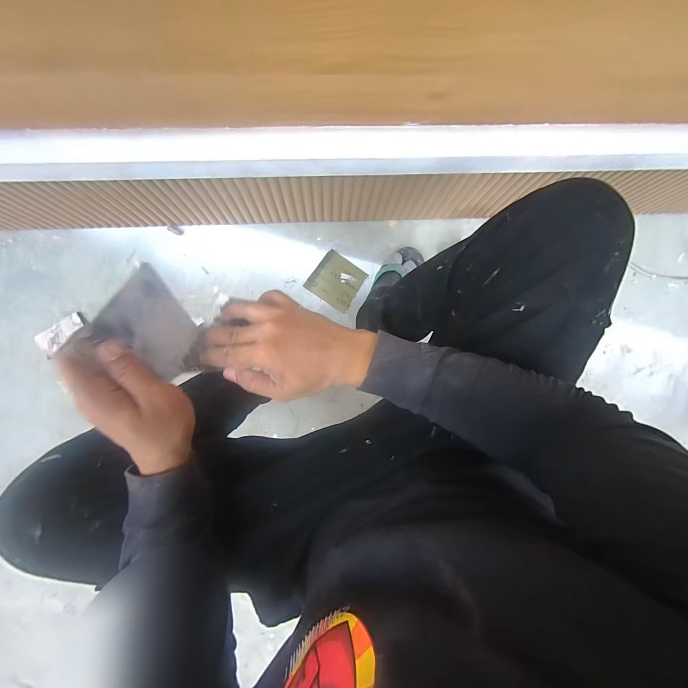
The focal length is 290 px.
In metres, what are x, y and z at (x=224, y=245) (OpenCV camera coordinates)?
(-0.275, -0.226, 0.672)

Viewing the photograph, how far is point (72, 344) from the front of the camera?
22.2 cm

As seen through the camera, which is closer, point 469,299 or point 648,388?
point 469,299

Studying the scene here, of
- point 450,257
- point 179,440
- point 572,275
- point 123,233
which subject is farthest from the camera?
point 123,233

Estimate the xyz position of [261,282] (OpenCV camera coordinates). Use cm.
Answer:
(-19.7, -14.7, 69.5)

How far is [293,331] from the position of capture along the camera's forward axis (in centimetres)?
27.1

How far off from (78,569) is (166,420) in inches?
7.50

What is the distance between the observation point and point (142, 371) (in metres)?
0.244

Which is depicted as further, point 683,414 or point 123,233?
point 683,414

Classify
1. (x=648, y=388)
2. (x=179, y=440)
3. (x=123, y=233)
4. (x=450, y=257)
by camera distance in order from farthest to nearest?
(x=648, y=388), (x=123, y=233), (x=450, y=257), (x=179, y=440)

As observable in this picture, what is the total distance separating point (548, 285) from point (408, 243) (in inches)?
17.41

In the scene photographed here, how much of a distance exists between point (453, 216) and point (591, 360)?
0.530 meters

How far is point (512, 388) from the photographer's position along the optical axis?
27.1cm

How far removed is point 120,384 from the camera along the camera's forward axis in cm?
24.1

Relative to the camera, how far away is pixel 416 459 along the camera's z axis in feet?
1.131

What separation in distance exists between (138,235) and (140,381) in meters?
0.577

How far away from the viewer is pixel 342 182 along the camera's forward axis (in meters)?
0.837

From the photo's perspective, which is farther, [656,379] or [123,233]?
[656,379]

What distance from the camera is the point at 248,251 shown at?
67.8 cm

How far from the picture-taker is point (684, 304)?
29.54 inches

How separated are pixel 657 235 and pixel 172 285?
1.192 metres

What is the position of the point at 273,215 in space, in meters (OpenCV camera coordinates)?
(-0.222, -0.406, 0.925)

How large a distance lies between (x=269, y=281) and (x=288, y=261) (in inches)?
2.58
